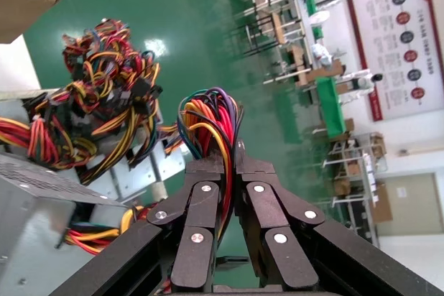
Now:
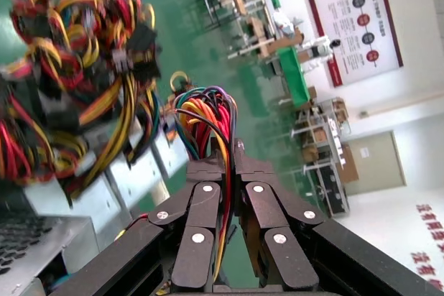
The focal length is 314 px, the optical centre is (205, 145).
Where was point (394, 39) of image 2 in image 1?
[443, 78]
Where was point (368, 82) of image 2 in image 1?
[411, 119]
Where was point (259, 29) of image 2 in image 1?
[299, 58]
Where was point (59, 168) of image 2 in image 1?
[76, 160]
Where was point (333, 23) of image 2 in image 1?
[378, 57]
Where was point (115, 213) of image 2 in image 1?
[114, 199]
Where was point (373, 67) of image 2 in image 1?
[417, 104]
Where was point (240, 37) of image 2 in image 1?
[278, 64]
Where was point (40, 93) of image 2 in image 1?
[71, 112]
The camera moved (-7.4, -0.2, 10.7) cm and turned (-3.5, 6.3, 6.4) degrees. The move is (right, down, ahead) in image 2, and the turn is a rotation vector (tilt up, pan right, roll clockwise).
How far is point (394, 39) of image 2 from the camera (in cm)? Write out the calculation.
Match in image 1: (443, 78)
Lens distortion: small
Corrected for the turn = (443, 78) rotated by (3.5, -6.3, -6.4) degrees = (387, 40)
Parallax in x = 387 - 394 = -7 px, too small to triangulate
Depth by eye ≈ 607.8 cm
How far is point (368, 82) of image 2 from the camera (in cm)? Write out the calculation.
Match in image 1: (411, 119)
Lens distortion: small
Corrected for the turn = (411, 119) rotated by (3.5, -6.3, -6.4) degrees = (361, 82)
Parallax in x = 361 - 368 = -7 px, too small to triangulate
Depth by eye ≈ 642.3 cm
